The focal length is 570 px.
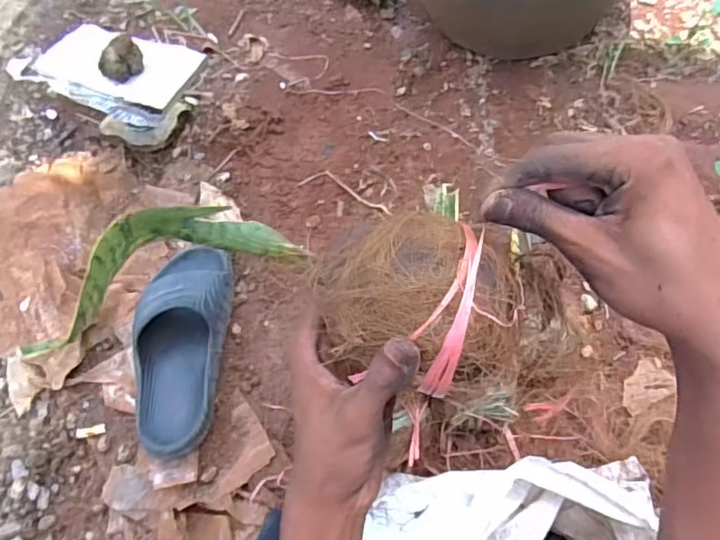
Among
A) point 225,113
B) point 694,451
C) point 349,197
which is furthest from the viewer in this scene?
point 225,113

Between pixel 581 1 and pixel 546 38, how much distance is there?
3.23 inches

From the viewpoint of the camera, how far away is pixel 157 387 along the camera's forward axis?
70.9 centimetres

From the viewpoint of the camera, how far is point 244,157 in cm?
92.7

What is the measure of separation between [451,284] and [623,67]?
2.900 feet

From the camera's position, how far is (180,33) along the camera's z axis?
1.069 m

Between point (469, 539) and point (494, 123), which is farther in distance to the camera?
point (494, 123)

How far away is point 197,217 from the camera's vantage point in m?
0.301

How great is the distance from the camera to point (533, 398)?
666 mm

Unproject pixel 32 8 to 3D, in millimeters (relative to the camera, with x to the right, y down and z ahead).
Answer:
(-638, -510, 1135)

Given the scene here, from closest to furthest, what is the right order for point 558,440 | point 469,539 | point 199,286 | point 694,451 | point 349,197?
point 694,451 < point 469,539 < point 558,440 < point 199,286 < point 349,197

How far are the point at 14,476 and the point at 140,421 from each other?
0.169 metres

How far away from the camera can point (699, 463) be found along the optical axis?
9.93 inches

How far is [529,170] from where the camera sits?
0.262 metres

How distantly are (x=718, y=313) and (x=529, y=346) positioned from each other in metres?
0.410

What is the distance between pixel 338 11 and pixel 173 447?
2.751 ft

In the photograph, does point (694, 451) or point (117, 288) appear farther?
point (117, 288)

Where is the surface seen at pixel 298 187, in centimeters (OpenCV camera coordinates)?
(-9.5, -12.8, 89.4)

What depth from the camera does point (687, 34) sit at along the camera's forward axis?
936mm

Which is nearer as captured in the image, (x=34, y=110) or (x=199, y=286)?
(x=199, y=286)

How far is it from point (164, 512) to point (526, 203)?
0.585 meters

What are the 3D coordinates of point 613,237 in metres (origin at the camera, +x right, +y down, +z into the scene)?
(0.114, -0.015, 0.253)

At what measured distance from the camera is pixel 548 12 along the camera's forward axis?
2.703 ft
